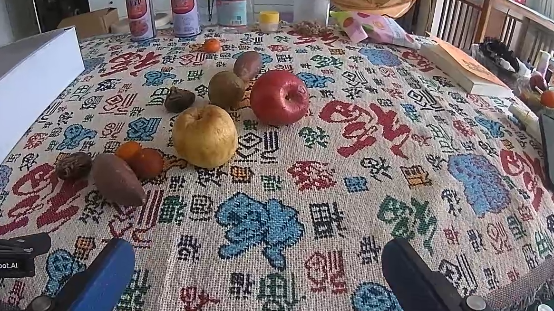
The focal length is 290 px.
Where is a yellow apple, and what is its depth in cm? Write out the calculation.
Position in the image: (205, 136)
Endpoints: (173, 142), (236, 132)
Apparent size = sqrt((236 - 173)**2 + (142 - 132)**2) = 64 px
Actual size ~ 6.2 cm
Distance = focal length * actual size / apparent size = 290 * 6.2 / 64 = 28.1 cm
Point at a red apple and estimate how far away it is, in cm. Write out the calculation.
Position in the image: (279, 100)
Endpoints: (249, 98), (308, 98)
Apparent size = 308 - 249 = 59 px
Actual size ~ 6.7 cm
Distance = focal length * actual size / apparent size = 290 * 6.7 / 59 = 32.9 cm
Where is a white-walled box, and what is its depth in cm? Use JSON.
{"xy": [34, 82], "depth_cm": 35.7}
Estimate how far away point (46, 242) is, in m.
0.195
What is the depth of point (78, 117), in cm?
37.5
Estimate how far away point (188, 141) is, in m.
0.267
